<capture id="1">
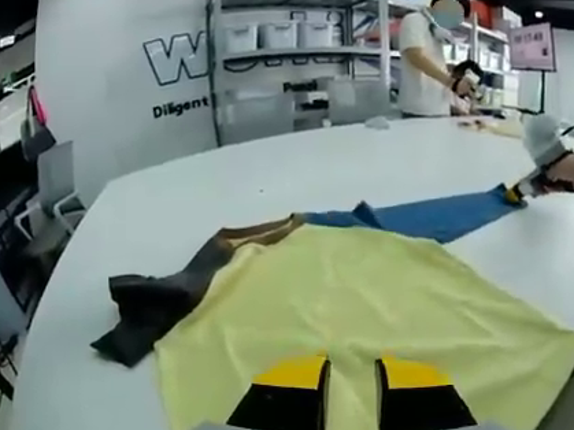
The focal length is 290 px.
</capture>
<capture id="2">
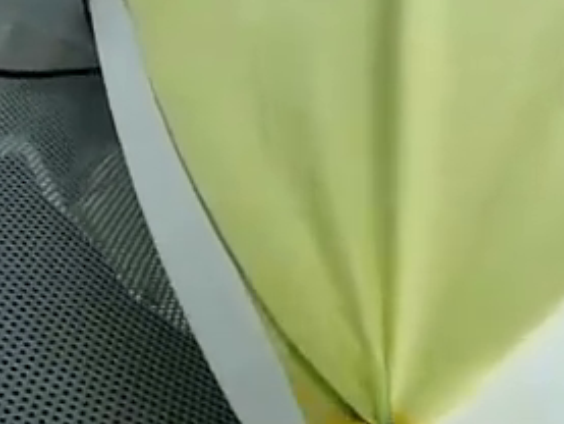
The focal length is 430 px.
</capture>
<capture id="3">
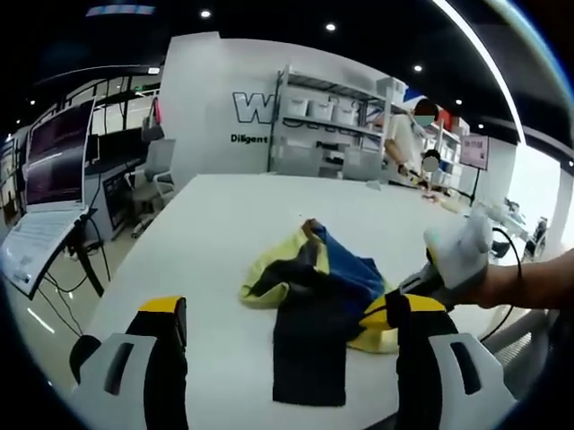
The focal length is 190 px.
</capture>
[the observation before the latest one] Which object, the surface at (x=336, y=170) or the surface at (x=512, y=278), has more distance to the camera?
The surface at (x=336, y=170)

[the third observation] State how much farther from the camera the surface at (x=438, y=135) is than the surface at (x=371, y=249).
219.8 cm

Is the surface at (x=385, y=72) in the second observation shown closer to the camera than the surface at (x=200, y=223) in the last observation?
Yes

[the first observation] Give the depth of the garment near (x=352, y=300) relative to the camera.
28.5 cm

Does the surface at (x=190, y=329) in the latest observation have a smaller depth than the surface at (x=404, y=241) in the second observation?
No

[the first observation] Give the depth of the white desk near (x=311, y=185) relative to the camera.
60.7 cm

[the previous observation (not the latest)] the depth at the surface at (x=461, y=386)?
10.9 cm

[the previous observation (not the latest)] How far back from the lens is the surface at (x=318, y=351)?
12.7 cm

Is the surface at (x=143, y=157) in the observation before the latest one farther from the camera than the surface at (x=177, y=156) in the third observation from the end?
No

